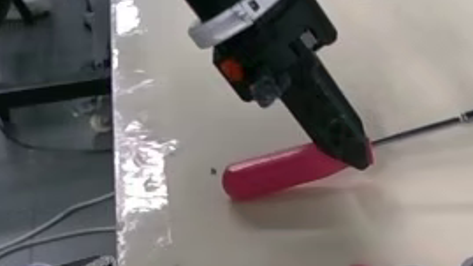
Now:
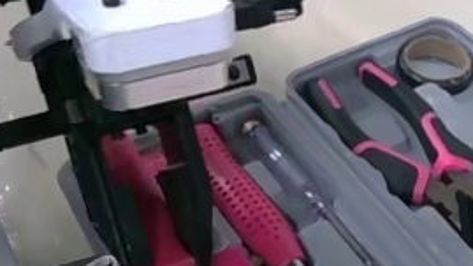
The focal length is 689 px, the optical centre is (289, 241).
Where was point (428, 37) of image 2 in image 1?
out of view
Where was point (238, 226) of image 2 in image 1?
out of view
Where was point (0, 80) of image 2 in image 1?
[172, 191]
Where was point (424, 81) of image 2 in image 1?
out of view
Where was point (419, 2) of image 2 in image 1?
out of view
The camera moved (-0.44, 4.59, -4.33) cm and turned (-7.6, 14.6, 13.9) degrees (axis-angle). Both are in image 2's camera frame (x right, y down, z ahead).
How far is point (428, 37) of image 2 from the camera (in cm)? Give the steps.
In image 1: out of view, so can't triangulate
Estimated depth ≈ 38.9 cm
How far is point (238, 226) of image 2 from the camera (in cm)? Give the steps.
In image 1: out of view, so can't triangulate
Estimated depth ≈ 31.1 cm
